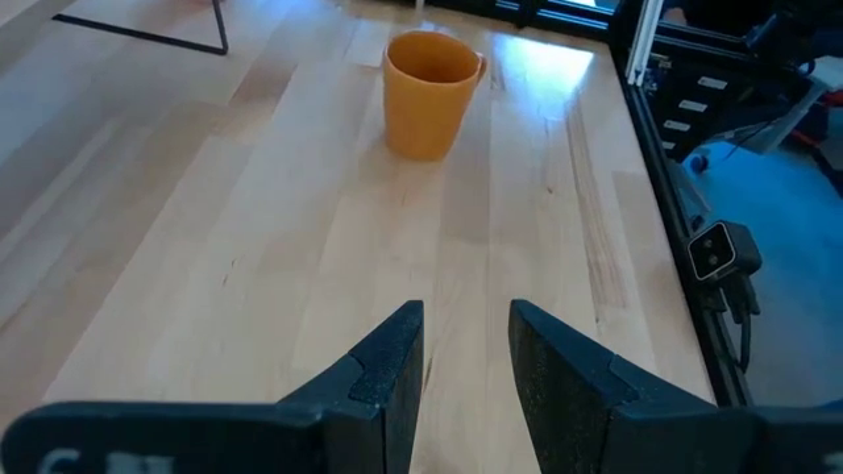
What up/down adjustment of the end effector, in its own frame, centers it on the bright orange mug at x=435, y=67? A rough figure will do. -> Up 7 cm
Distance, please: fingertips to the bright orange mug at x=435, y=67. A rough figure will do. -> About 37 cm
